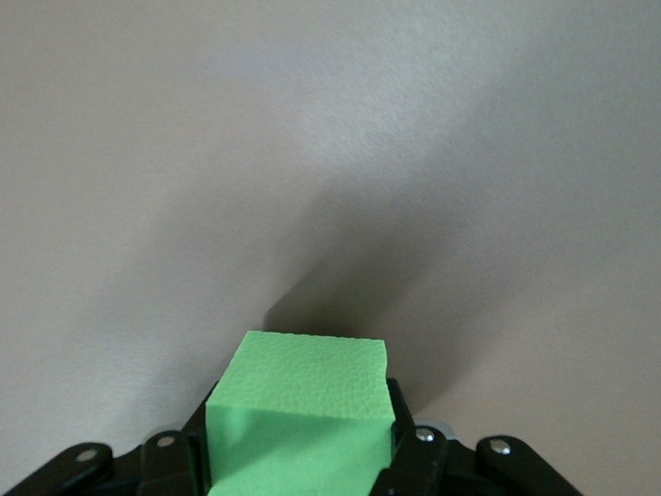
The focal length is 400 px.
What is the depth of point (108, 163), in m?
0.176
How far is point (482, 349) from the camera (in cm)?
18.5
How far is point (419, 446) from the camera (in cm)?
10.8
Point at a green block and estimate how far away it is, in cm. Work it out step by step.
Pixel: (300, 408)
Edges: (207, 413), (392, 413)
Span in pixels = 392 − 207 = 185 px
True span ≈ 5.8 cm
Distance from the camera = focal length × true span ÷ span in pixels = 400 × 5.8 ÷ 185 = 12.5 cm
